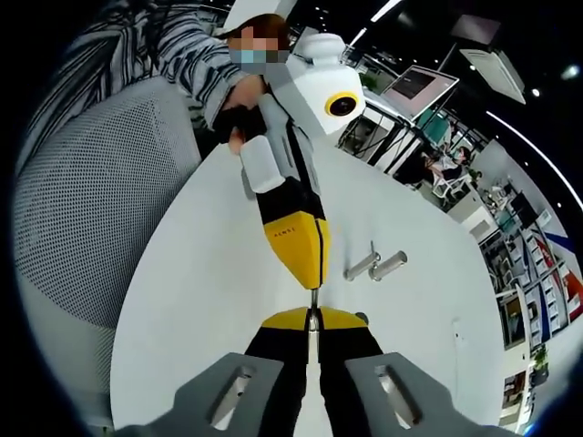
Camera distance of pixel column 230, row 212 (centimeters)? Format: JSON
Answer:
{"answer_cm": 24.9}
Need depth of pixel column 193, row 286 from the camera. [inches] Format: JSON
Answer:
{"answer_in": 6.9}
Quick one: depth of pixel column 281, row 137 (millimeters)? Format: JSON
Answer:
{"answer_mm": 113}
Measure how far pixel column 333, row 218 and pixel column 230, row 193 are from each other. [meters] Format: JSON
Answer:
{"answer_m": 0.174}
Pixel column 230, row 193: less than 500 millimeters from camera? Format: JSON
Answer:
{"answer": true}
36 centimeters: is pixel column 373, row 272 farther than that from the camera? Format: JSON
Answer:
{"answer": false}
